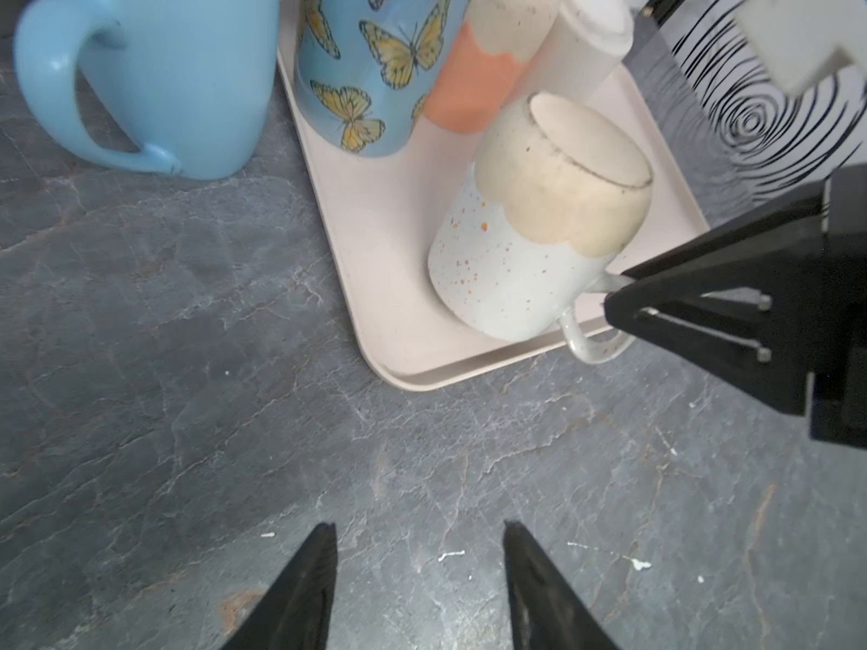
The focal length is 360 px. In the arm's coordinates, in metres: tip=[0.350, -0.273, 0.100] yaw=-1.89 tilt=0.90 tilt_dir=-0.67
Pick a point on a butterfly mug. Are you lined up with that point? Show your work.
Butterfly mug: at (371, 73)
Spot straight below the gripper: (340, 514)
Error right in the image ≈ -0.011 m, ignoring height (the point only appears right of the landing spot because of the viewpoint)
Error up in the image ≈ 0.202 m
Image right, in the arm's axes = (cos(yaw), sin(yaw)) = (cos(-1.89), sin(-1.89)) = (-0.314, -0.949)
Image up, in the arm's axes = (-sin(yaw), cos(yaw)) = (0.949, -0.314)
Move = error right × image right + error up × image up = -0.011 × (-0.314, -0.949) + 0.202 × (0.949, -0.314) = (0.195, -0.053) m
Goal = tip + move = (0.350, -0.273) + (0.195, -0.053) = (0.545, -0.326) m
Length of the move = √(0.195² + (-0.053)²) = 0.202 m
Lined up (within 0.02 m)? 0.202 ≥ 0.02, so no
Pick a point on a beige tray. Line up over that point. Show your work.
Beige tray: at (383, 271)
Spot straight below the gripper: (340, 514)
Error right in the image ≈ 0.017 m
Error up in the image ≈ 0.125 m
Image right, in the arm's axes = (cos(yaw), sin(yaw)) = (cos(-1.89), sin(-1.89)) = (-0.314, -0.949)
Image up, in the arm's axes = (-sin(yaw), cos(yaw)) = (0.949, -0.314)
Move = error right × image right + error up × image up = 0.017 × (-0.314, -0.949) + 0.125 × (0.949, -0.314) = (0.113, -0.055) m
Goal = tip + move = (0.350, -0.273) + (0.113, -0.055) = (0.463, -0.328) m
Length of the move = √(0.113² + (-0.055)²) = 0.126 m
Already lined up (within 0.02 m)? 0.126 ≥ 0.02, so no
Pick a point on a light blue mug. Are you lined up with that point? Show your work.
Light blue mug: at (175, 84)
Spot straight below the gripper: (340, 514)
Error right in the image ≈ -0.087 m
Error up in the image ≈ 0.146 m
Image right, in the arm's axes = (cos(yaw), sin(yaw)) = (cos(-1.89), sin(-1.89)) = (-0.314, -0.949)
Image up, in the arm's axes = (-sin(yaw), cos(yaw)) = (0.949, -0.314)
Move = error right × image right + error up × image up = -0.087 × (-0.314, -0.949) + 0.146 × (0.949, -0.314) = (0.166, 0.037) m
Goal = tip + move = (0.350, -0.273) + (0.166, 0.037) = (0.516, -0.236) m
Length of the move = √(0.166² + 0.037²) = 0.170 m
Lined up (within 0.02 m)? 0.170 ≥ 0.02, so no
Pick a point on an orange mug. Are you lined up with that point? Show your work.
Orange mug: at (473, 96)
Spot straight below the gripper: (340, 514)
Error right in the image ≈ 0.069 m
Error up in the image ≈ 0.250 m
Image right, in the arm's axes = (cos(yaw), sin(yaw)) = (cos(-1.89), sin(-1.89)) = (-0.314, -0.949)
Image up, in the arm's axes = (-sin(yaw), cos(yaw)) = (0.949, -0.314)
Move = error right × image right + error up × image up = 0.069 × (-0.314, -0.949) + 0.250 × (0.949, -0.314) = (0.216, -0.144) m
Goal = tip + move = (0.350, -0.273) + (0.216, -0.144) = (0.566, -0.417) m
Length of the move = √(0.216² + (-0.144)²) = 0.260 m
Lined up (within 0.02 m)? 0.260 ≥ 0.02, so no
